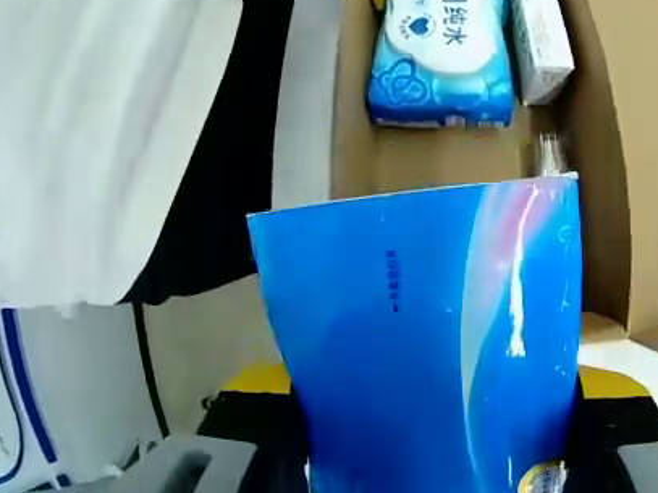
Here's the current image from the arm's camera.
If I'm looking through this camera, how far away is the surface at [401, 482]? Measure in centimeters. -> 8 cm
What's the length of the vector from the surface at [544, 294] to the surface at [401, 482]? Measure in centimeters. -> 6 cm
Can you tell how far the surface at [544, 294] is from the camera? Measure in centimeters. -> 6 cm
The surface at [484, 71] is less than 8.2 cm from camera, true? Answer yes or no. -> no
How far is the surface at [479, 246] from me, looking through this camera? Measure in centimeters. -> 7 cm
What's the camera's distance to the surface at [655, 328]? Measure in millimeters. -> 118 mm
